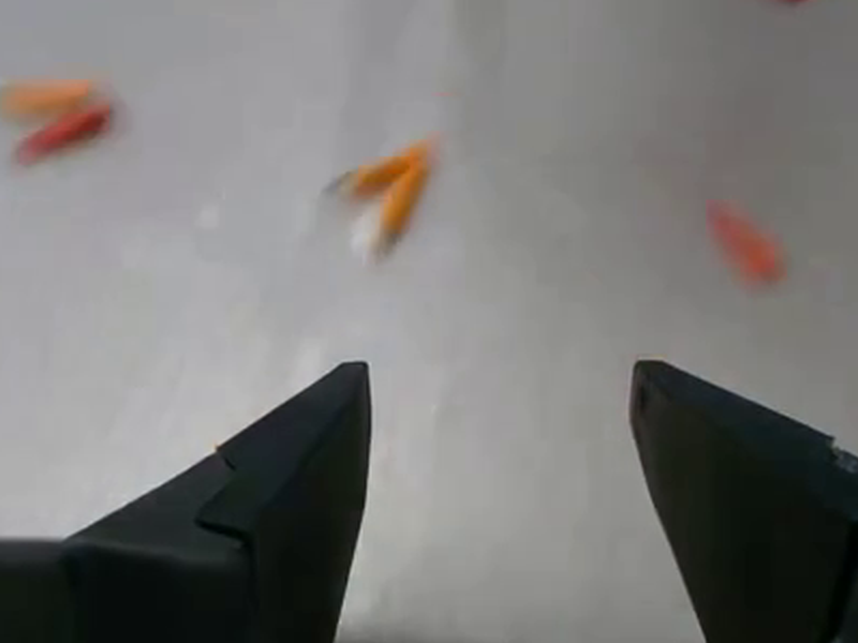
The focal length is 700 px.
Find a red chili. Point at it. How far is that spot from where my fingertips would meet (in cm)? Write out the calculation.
Where the fingertips would meet: at (501, 405), depth: about 11.0 cm
Red chili: at (76, 125), depth: about 40.7 cm
Ahead = object depth - fingertip depth = 40.7 - 11.0 = 29.7 cm
Right of the fingertips: about -22.2 cm
Down from the fingertips: about -11.2 cm
Distance = sqrt(ahead^2 + right^2 + down^2) = sqrt(29.7^2 + (-22.2)^2 + (-11.2)^2) = 38.7 cm
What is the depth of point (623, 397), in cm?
35.8
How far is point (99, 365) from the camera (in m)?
0.348
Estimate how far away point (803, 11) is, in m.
0.501
